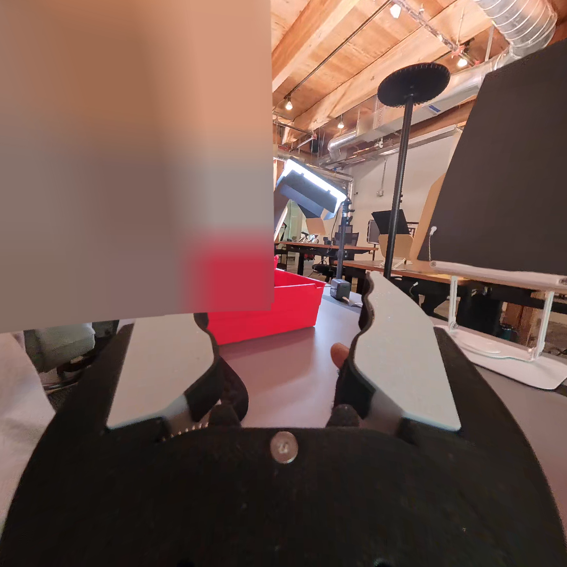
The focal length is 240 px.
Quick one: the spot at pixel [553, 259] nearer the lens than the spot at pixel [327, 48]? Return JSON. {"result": true}
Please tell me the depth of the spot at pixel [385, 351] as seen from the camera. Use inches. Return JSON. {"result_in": 3.0}
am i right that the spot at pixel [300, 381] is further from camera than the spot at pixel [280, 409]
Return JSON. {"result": true}
